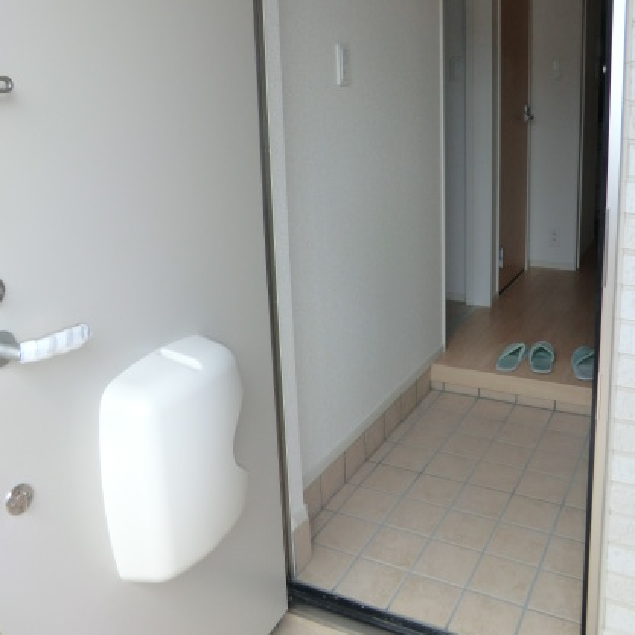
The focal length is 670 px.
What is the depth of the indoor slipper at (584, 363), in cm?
271.5
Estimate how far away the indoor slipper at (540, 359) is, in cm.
280.3
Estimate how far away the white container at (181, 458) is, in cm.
117.4
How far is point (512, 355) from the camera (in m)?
2.799
